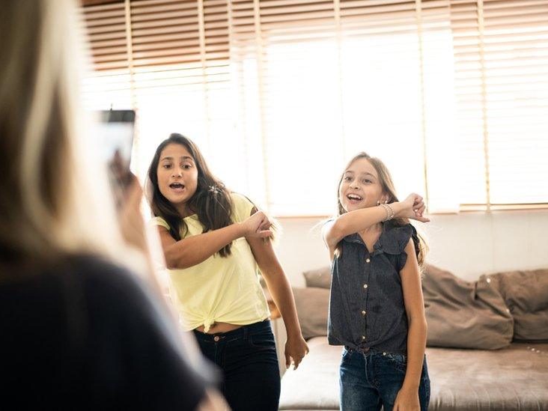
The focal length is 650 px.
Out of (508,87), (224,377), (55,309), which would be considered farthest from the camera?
(508,87)

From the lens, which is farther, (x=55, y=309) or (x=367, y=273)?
(x=367, y=273)

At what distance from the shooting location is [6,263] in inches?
18.1

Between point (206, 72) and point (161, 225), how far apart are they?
1877 millimetres

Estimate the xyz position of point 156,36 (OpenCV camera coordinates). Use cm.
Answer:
(-71, -102, 390)

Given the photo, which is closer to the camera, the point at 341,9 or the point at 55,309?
the point at 55,309

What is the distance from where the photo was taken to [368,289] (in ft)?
6.84

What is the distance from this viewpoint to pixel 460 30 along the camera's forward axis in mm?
3598

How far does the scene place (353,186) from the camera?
7.37 ft

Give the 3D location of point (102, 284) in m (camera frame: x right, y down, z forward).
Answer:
(-0.13, 0.06, 0.47)

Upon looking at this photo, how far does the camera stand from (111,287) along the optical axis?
0.47 meters

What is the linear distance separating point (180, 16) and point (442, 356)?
244cm

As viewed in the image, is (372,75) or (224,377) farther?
(372,75)

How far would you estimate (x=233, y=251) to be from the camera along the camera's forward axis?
2.16 meters

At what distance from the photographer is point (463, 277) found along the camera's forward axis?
373cm

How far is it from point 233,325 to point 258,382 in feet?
0.64

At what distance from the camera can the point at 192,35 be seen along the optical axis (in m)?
3.84

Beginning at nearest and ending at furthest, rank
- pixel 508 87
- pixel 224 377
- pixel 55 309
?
pixel 55 309, pixel 224 377, pixel 508 87

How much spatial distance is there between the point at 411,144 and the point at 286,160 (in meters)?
0.73

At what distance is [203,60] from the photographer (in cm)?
384

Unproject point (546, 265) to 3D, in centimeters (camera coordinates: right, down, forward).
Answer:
(154, 34, 366)

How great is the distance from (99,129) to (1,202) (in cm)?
11

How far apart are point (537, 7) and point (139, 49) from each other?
2.28 meters
